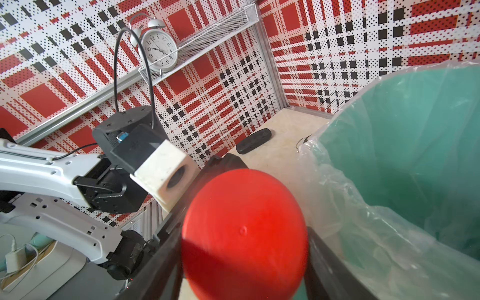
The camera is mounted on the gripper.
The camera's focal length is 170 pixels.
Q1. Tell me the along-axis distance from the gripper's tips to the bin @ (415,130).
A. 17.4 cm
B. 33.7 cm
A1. A

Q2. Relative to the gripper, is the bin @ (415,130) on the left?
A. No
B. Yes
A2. A

